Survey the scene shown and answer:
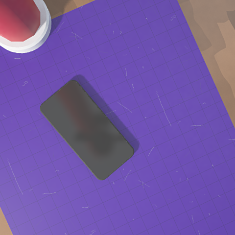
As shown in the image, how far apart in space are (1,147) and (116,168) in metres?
0.172

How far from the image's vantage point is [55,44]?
0.407 meters

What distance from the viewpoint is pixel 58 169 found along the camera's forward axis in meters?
0.406

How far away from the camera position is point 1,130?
0.402m

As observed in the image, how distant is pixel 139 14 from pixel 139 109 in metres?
0.144

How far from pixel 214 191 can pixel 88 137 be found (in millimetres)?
207

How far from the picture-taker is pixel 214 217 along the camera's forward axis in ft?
1.372

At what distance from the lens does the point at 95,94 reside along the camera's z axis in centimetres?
41.0

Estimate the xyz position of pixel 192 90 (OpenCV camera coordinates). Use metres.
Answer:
(0.113, -0.040, 0.418)

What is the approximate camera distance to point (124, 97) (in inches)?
16.22

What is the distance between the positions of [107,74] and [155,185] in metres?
0.182

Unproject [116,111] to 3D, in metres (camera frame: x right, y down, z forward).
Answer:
(-0.001, -0.009, 0.411)

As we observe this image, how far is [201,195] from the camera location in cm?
41.7

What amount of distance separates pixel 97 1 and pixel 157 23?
0.316ft

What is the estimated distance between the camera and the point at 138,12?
414 millimetres

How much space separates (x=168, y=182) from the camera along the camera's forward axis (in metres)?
0.415

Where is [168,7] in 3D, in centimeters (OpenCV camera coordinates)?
(7.7, -16.6, 41.6)
